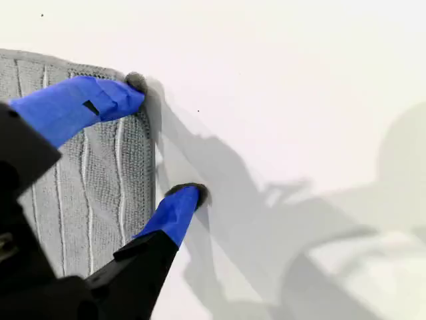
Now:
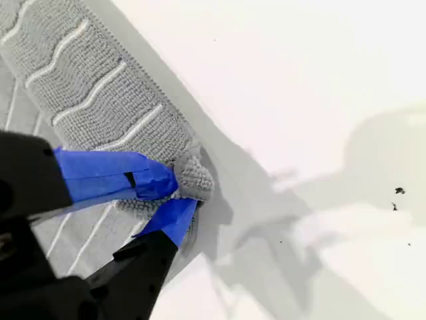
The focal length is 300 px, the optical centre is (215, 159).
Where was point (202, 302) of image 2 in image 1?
out of view
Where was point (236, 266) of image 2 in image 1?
out of view
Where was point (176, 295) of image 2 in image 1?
out of view
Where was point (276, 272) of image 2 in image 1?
out of view
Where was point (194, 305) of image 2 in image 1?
out of view
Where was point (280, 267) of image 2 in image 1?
out of view
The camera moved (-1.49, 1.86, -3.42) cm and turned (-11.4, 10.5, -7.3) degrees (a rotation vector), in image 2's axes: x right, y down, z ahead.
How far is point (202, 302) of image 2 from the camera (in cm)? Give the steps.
Match in image 1: out of view, so can't triangulate
Depth ≈ 20.1 cm
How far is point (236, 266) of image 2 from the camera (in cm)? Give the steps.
Match in image 1: out of view, so can't triangulate
Depth ≈ 18.3 cm
